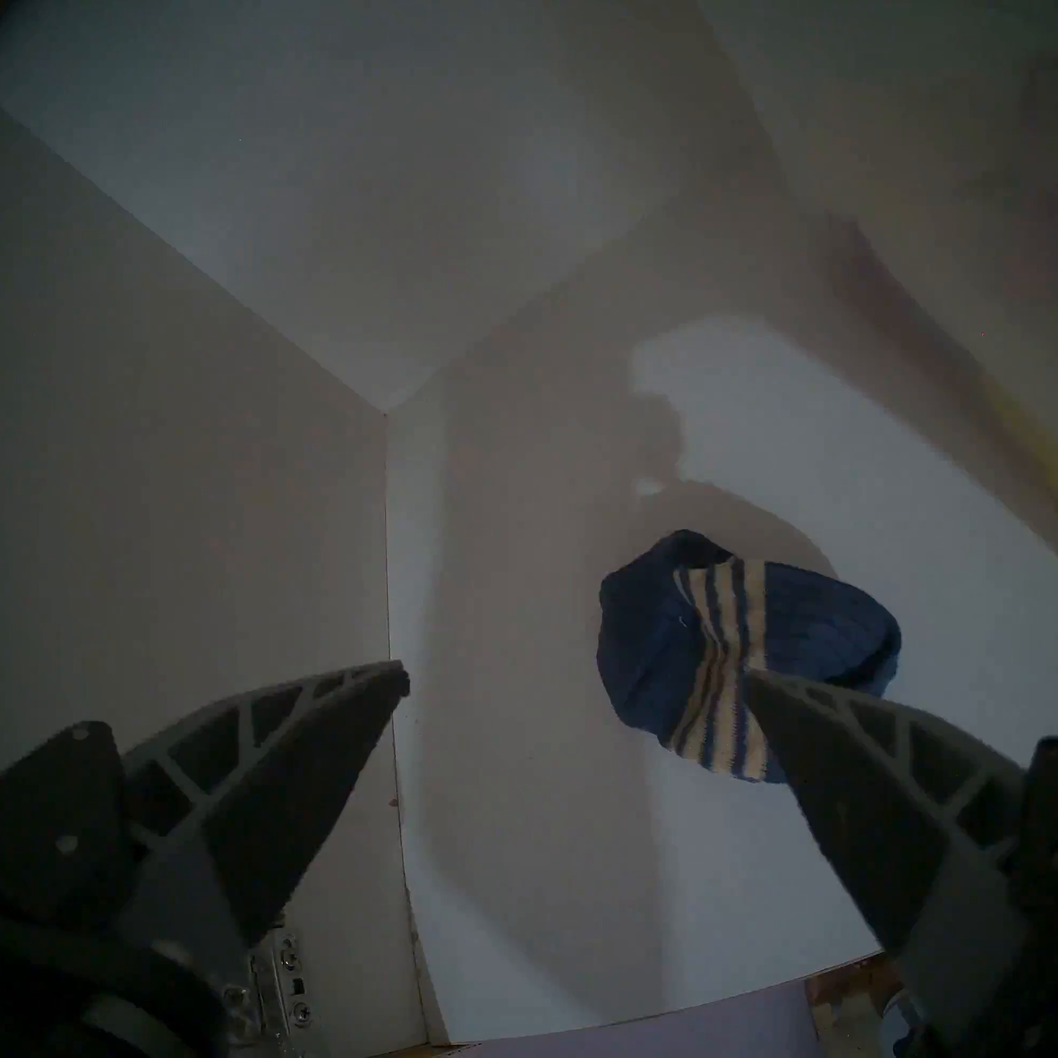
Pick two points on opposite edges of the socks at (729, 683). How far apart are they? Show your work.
True size ≈ 8.3 cm
Edges: (702, 767), (771, 561)
Size in the image = √((771 - 702)² + (767 - 561)²) = 217 px
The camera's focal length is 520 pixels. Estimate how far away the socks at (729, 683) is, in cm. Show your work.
Depth = focal length · true size / size in the image = 520 · 8.3 / 217 = 19.9 cm
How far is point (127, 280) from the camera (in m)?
0.31
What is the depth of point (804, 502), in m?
0.26
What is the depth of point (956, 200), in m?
0.20
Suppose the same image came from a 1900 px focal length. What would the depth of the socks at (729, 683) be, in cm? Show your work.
Depth = focal length · true size / size in the image = 1900 · 8.3 / 217 = 72.7 cm
